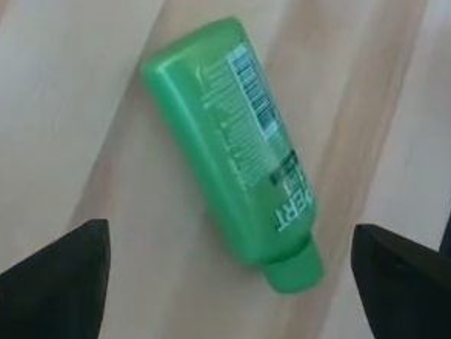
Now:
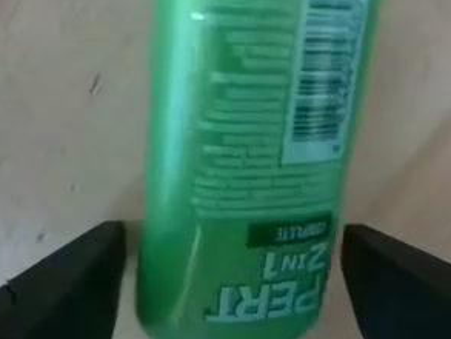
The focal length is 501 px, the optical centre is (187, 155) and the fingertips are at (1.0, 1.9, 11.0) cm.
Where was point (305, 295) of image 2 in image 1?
[306, 192]
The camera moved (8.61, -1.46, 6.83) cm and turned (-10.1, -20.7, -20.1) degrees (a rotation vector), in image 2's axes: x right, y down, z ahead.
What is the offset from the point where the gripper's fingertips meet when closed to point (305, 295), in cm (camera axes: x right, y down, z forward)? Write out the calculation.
Match in image 1: (306, 192)
Lens distortion: small
With the camera's turn undone = (306, 192) rotated by (10.1, 20.7, 20.1) degrees = (512, 183)
Disparity in x = 512 − 305 = 207 px
Pixels from centre = 512 − 187 = 325 px
Depth = (focal length × move right − pixels from centre × move ahead) ÷ disparity = (501 × 8.61 − 325 × 6.83) ÷ 207 = (4313.61 − 2219.75) ÷ 207 = 2093.86 ÷ 207 = 10.1 cm
Right of the camera = (x − centre x) × depth ÷ focal length = (305 − 187) × 10.1 ÷ 501 = 2.4 cm
Down from the camera = (y − centre y) × depth ÷ focal length = (295 − 155) × 10.1 ÷ 501 = 2.8 cm
From the fingertips = (right, down, depth) − fingertips = (2.4, 2.8, 10.1) − (1.0, 1.9, 11.0) = (1.4, 0.9, -0.9) cm
Between the fingers? yes
